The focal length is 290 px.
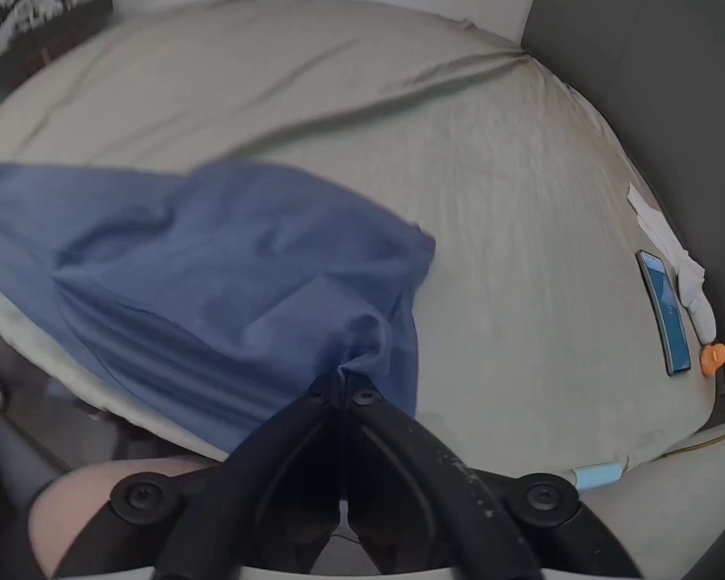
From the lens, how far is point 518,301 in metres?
0.196

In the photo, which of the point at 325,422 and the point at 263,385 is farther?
the point at 263,385

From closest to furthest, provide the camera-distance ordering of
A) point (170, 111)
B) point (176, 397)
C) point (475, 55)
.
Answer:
point (176, 397)
point (170, 111)
point (475, 55)

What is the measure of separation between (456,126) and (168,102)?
0.351m

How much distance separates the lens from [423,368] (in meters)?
0.170

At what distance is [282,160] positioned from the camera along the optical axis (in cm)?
21.6

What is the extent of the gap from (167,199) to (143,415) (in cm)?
14.7

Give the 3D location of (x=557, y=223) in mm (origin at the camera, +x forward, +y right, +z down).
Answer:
(245, 200, -62)

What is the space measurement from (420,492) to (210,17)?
0.921 meters

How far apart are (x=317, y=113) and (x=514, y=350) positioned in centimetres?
28.1

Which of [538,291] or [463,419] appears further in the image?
[538,291]

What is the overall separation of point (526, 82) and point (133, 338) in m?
0.786

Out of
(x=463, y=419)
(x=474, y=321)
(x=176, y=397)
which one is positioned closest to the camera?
(x=176, y=397)

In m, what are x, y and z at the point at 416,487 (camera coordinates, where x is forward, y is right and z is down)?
(0.056, 0.012, 0.046)

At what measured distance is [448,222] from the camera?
0.216 metres

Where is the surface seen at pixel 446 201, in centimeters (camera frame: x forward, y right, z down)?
(22.6, 7.2, -7.3)

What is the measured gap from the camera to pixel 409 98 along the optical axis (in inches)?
11.82

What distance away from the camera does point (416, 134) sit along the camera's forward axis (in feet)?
0.866

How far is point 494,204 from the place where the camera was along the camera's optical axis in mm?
237

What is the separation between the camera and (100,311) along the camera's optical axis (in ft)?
0.440

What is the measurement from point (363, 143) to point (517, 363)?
8.90 inches

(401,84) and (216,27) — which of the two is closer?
(401,84)

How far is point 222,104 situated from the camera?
24.3cm
